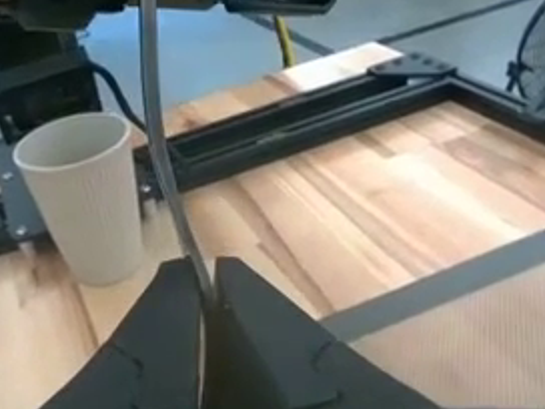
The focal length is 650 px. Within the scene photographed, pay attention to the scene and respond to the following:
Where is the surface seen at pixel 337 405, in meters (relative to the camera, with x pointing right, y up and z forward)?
(0.006, -0.019, 0.064)

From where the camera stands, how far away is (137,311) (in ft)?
0.27

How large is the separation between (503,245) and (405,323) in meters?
0.10

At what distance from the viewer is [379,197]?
1.740 feet

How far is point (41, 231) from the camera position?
49.4cm

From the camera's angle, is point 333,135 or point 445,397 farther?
point 333,135

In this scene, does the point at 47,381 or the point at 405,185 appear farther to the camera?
the point at 405,185

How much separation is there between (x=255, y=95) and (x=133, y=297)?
326 millimetres

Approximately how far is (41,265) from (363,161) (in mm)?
284

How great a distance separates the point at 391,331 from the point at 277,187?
0.18 m

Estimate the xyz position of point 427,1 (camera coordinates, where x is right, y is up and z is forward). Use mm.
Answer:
(786, 1067, 3576)

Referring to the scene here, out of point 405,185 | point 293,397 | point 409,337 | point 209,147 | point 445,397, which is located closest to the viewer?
point 293,397

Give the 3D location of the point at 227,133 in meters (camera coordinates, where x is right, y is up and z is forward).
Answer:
(-0.045, 0.067, 0.618)

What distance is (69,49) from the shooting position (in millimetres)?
457

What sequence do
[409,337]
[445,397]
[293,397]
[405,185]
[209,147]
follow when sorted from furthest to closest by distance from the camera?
[209,147] → [405,185] → [409,337] → [445,397] → [293,397]

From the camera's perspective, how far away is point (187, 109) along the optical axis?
69.8cm

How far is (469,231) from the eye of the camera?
487 mm

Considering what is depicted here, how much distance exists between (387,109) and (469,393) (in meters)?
0.32

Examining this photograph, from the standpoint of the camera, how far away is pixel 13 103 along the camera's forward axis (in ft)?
1.52

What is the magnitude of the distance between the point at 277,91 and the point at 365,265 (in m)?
0.30

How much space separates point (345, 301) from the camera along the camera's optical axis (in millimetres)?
436

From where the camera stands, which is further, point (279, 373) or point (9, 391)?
point (9, 391)

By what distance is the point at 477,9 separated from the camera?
335.7 cm
